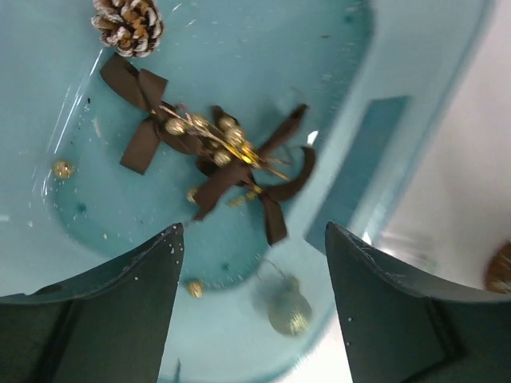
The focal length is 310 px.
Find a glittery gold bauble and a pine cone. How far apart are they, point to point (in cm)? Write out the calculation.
Glittery gold bauble: pixel (62, 169), depth ≈ 23.2 cm
Pine cone: pixel (130, 24), depth ≈ 19.9 cm
Difference across the image ≈ 11.1 cm
Depth difference = 23.2 − 19.9 = 3.3 cm
Total distance = √(difference across the image² + depth difference²) = √(11.1² + 3.3²) = 11.6 cm
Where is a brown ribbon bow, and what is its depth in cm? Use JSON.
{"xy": [142, 88], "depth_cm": 20.9}
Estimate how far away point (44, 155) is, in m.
0.233
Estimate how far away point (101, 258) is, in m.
0.252
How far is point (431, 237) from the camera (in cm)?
30.4
